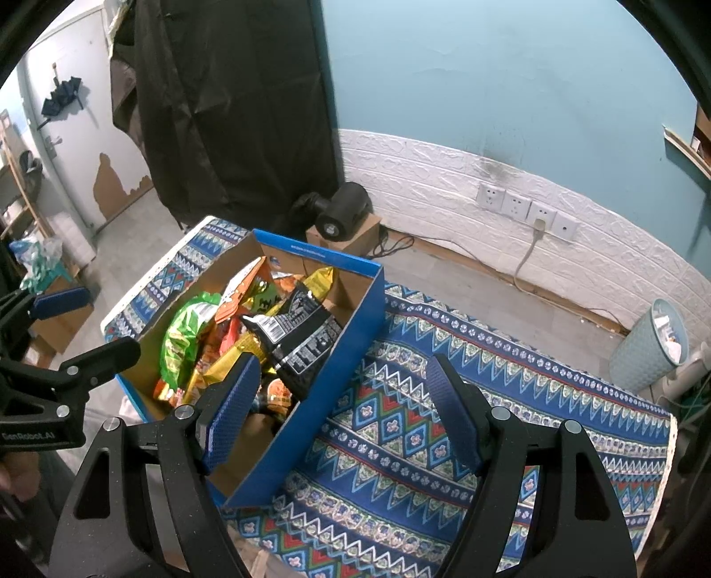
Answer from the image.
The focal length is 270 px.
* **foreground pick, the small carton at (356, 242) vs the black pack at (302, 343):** black pack
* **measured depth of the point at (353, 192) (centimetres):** 93
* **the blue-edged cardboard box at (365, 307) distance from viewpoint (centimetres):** 30
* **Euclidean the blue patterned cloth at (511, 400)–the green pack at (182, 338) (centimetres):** 42
